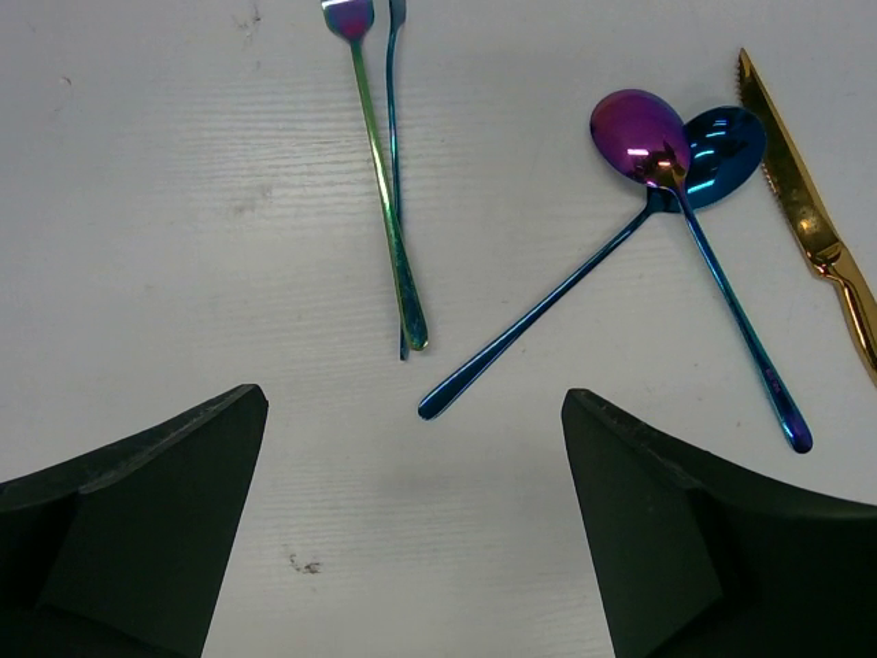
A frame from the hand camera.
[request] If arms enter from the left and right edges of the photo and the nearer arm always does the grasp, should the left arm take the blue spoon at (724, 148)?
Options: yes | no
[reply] no
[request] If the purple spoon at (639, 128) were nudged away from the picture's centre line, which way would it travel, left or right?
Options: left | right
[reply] right
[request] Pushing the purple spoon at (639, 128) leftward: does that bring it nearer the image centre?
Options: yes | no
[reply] yes
